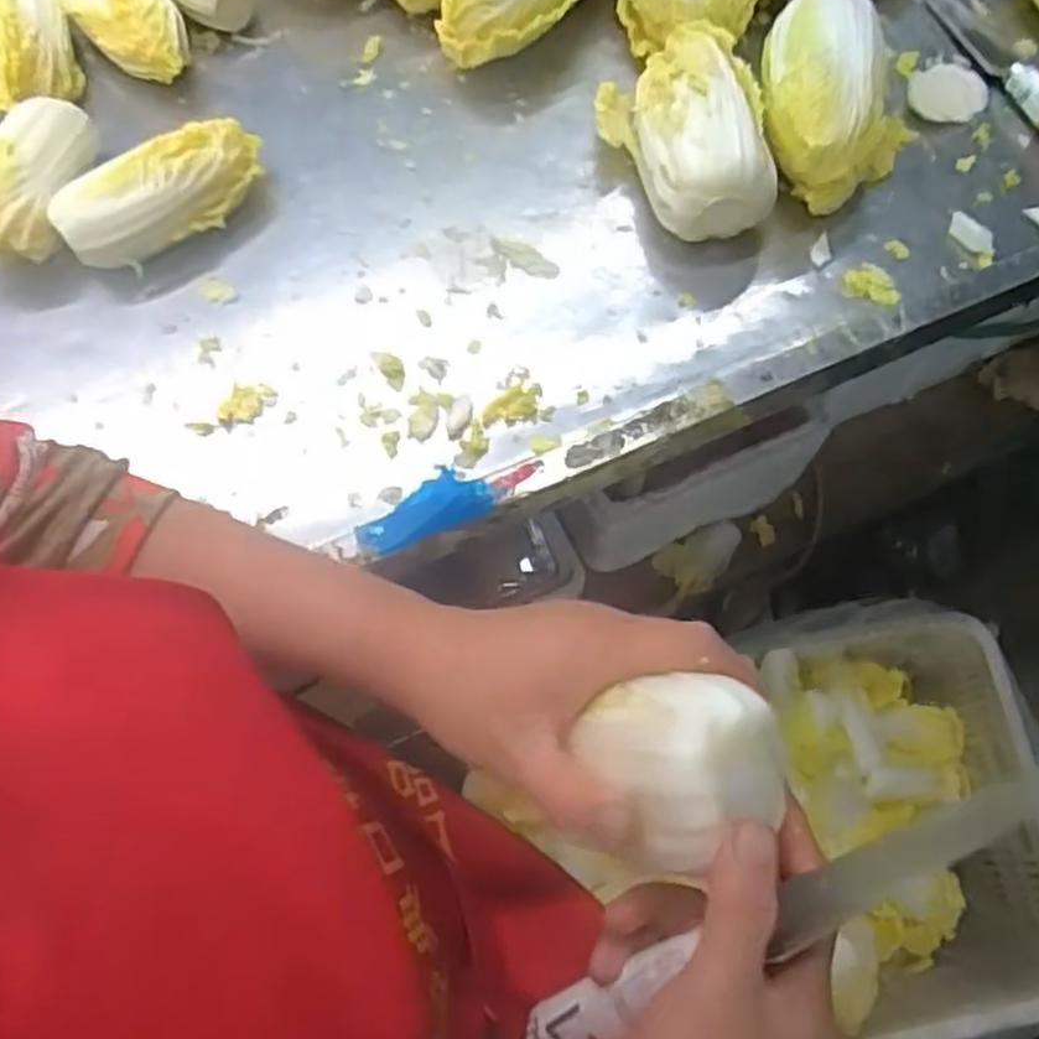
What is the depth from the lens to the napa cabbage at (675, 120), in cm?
55.1
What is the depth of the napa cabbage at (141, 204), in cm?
52.2
